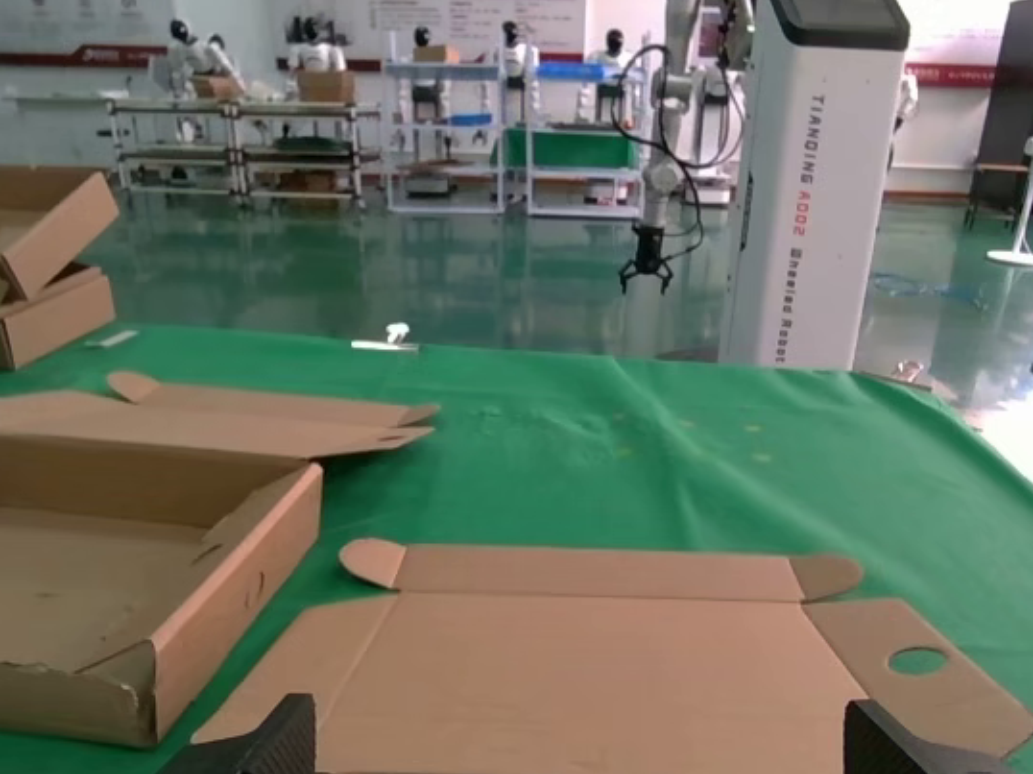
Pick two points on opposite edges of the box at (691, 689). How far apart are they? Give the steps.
Real span ≈ 34.1 cm
Opposite edges: (250, 674), (1014, 700)
Span in pixels = √((1014 - 250)² + (700 - 674)²) = 764 px
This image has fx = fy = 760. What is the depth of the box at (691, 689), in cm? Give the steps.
Distance from the camera = focal length × real span / span in pixels = 760 × 34.1 / 764 = 33.9 cm
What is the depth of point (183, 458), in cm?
47.2
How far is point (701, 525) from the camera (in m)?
0.49
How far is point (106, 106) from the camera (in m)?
5.67
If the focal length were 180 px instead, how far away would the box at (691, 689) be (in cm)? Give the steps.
Distance from the camera = focal length × real span / span in pixels = 180 × 34.1 / 764 = 8.0 cm
